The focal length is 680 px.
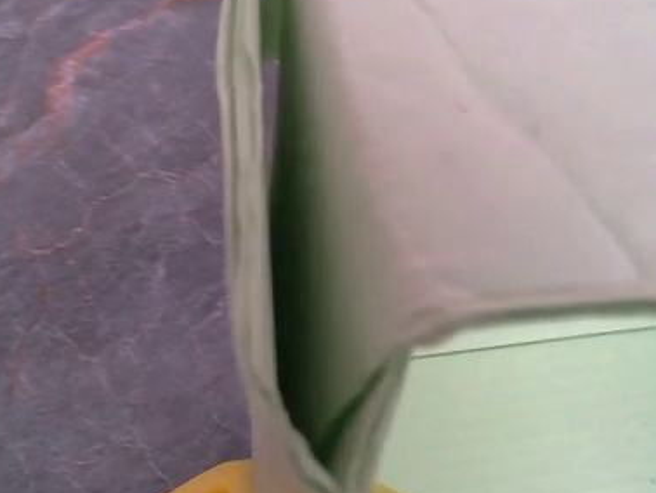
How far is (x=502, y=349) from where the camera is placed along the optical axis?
0.160m

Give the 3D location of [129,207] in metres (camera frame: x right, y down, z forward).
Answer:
(-0.056, -0.011, 0.190)

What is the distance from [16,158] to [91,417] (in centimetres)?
7.6

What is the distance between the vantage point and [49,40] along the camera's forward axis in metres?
0.202

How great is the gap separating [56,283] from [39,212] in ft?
0.070

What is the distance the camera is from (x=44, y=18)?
0.671 feet

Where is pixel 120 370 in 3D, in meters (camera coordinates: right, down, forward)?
(-0.054, 0.032, 0.175)

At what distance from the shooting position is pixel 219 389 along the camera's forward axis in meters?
0.179

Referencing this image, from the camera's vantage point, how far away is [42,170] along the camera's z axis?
0.188 metres

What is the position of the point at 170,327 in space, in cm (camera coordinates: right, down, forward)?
(-4.3, 2.2, 18.2)

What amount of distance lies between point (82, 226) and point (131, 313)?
2.8 centimetres

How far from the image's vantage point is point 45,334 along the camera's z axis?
0.567ft

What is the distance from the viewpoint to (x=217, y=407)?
17.7 centimetres

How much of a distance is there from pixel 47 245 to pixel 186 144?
0.050m

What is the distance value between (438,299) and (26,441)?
0.142m

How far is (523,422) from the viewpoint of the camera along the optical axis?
0.496 feet

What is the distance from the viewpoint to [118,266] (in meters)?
0.184

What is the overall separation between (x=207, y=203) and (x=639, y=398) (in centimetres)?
12.1
